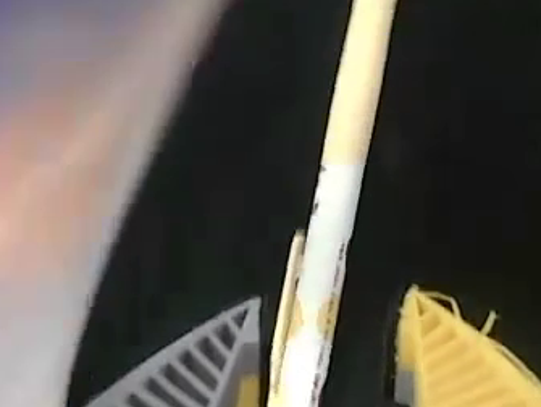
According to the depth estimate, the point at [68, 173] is 211 mm from the camera.
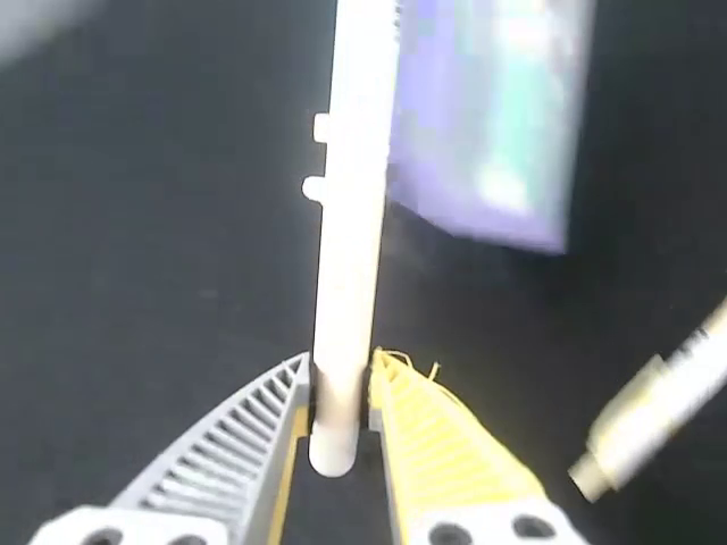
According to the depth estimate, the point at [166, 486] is 86 mm from the camera.
